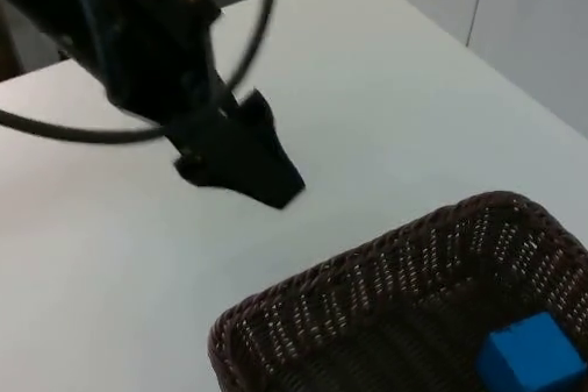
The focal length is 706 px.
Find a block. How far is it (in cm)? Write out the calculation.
Position in the image: (531, 366)
Edge pixels: (490, 389), (571, 342)
Size in the image = sqrt((571 - 490)^2 + (389 - 342)^2) = 94 px
True size: about 6.8 cm
Distance = focal length * true size / size in the image = 706 * 6.8 / 94 = 51.1 cm
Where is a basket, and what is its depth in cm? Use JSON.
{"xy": [229, 349], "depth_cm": 48.5}
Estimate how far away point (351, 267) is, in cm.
53.4
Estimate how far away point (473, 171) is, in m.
0.702
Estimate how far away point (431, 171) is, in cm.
69.9
